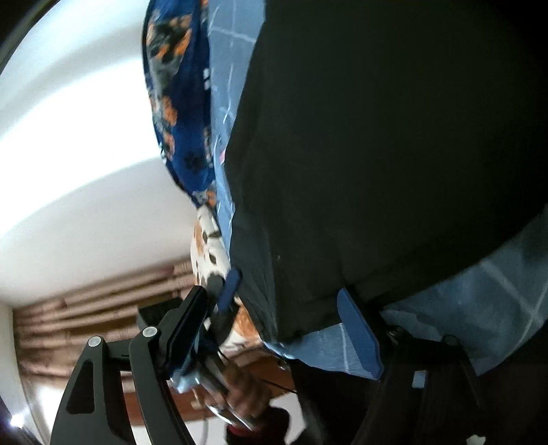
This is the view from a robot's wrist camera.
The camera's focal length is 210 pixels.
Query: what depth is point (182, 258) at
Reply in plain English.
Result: That's 123 cm.
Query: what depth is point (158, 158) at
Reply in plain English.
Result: That's 65 cm.
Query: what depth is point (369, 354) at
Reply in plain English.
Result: That's 7 cm.
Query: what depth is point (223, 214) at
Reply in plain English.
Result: That's 61 cm.
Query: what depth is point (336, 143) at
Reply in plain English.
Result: That's 9 cm.
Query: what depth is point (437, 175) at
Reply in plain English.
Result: That's 5 cm.
